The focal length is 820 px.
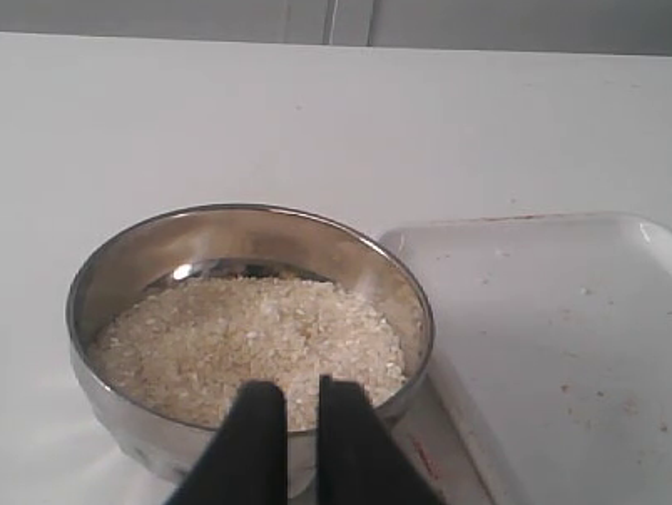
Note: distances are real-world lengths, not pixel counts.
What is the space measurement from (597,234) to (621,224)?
0.068 ft

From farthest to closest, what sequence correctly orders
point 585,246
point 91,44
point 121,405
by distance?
1. point 91,44
2. point 585,246
3. point 121,405

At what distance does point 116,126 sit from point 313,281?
0.26 meters

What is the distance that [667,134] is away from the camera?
691 millimetres

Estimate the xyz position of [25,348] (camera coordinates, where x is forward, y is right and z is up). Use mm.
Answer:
(398, -152, -47)

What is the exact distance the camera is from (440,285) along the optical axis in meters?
0.48

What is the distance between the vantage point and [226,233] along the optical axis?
404 millimetres

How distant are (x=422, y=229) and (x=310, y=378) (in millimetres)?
180

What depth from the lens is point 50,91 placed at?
623 millimetres

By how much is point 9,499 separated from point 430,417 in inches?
7.35

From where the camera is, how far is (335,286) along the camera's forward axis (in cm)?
40.5

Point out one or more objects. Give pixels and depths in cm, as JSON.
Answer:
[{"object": "tray", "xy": [610, 377], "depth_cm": 43.4}, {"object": "bowl", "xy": [117, 280], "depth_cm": 36.8}]

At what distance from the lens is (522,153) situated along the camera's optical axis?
634mm

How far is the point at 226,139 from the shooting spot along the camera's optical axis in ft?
1.95

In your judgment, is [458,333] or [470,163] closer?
[458,333]

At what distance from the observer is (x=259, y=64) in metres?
0.71

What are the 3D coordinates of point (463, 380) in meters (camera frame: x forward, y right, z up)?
(0.415, 0.063, -0.063)

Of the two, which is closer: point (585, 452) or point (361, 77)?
point (585, 452)
